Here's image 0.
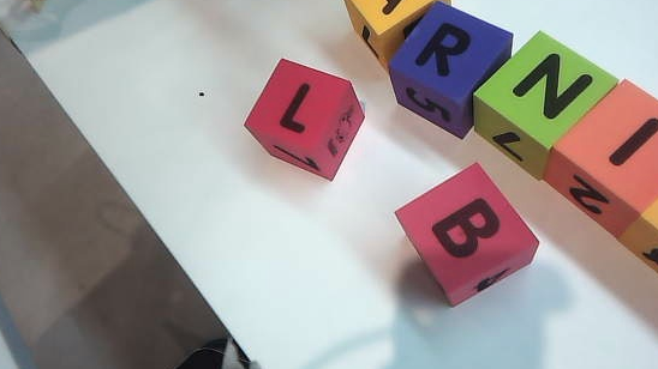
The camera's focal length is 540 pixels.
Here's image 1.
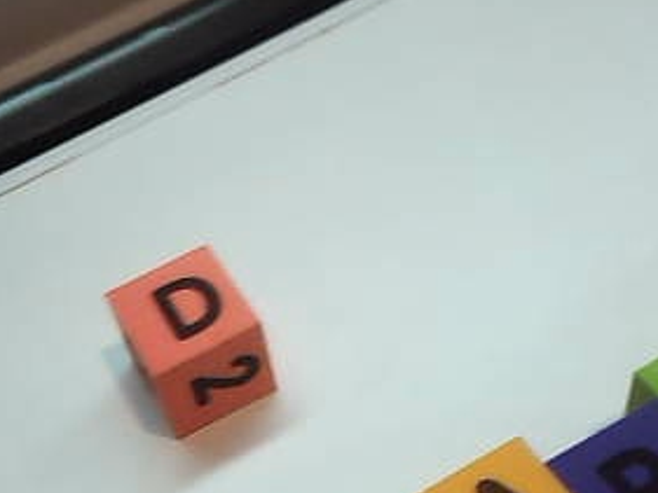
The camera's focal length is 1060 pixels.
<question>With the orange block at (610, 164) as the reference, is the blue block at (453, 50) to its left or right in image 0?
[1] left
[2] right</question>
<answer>1</answer>
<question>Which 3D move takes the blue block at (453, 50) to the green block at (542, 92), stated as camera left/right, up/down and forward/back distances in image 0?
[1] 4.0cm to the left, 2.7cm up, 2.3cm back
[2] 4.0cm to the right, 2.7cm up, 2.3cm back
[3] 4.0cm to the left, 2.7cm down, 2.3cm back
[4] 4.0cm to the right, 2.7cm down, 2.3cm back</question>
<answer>4</answer>
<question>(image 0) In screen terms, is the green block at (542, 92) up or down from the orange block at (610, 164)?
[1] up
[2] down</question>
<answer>1</answer>
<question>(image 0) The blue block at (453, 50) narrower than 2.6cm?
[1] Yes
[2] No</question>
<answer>2</answer>
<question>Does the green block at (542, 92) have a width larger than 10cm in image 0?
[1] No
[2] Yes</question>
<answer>1</answer>
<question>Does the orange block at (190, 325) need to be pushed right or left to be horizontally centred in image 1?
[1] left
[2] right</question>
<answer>2</answer>
